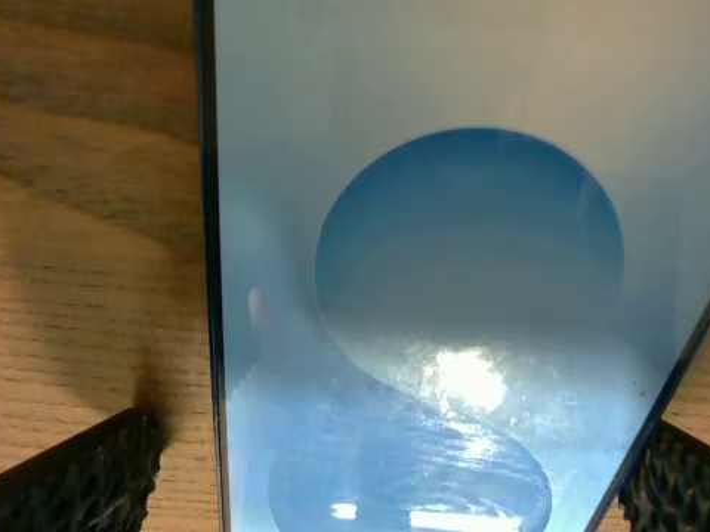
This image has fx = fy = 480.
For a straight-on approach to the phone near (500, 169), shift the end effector 2 centimetres to the right and 5 centimetres up.
